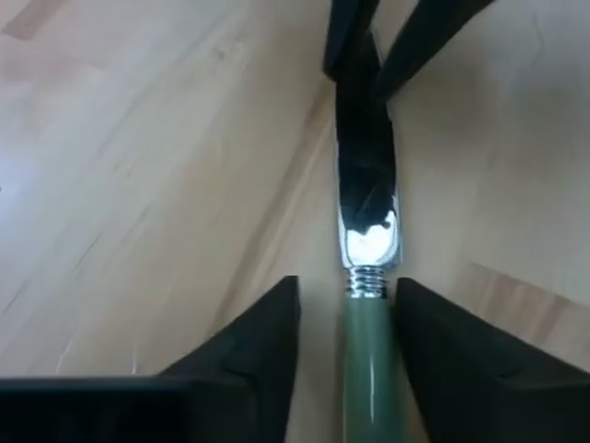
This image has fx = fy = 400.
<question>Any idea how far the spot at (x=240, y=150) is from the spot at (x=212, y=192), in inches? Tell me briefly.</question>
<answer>Approximately 0.5 in.</answer>
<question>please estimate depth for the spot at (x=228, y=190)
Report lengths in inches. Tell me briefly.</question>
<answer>Roughly 4.0 in from the viewpoint.</answer>
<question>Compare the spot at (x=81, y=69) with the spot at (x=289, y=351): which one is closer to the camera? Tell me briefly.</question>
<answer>Should be the spot at (x=289, y=351).</answer>
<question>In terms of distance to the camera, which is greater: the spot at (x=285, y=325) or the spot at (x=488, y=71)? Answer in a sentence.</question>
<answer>It's the spot at (x=488, y=71).</answer>
